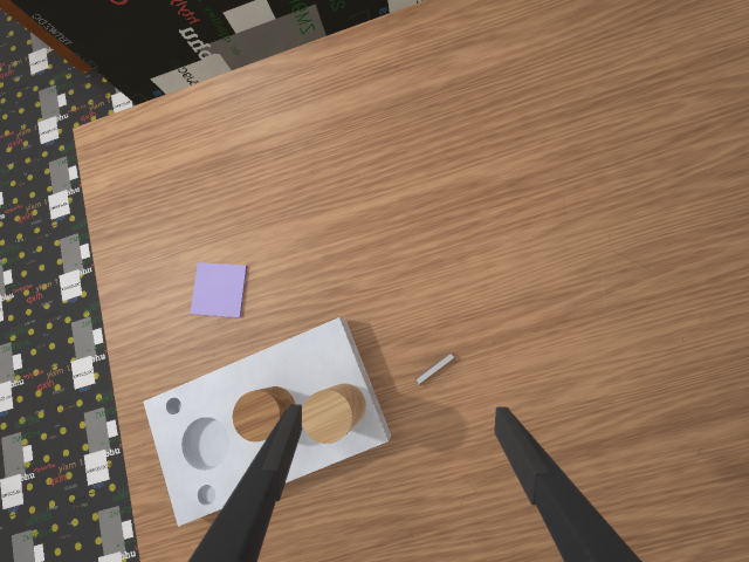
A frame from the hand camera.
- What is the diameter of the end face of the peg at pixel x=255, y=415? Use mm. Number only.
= 40
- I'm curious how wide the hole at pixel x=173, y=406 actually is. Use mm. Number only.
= 15
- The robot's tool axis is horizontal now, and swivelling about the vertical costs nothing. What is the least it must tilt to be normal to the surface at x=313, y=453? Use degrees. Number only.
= 90
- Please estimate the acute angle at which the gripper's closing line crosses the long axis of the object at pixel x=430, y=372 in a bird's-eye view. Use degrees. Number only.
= 37
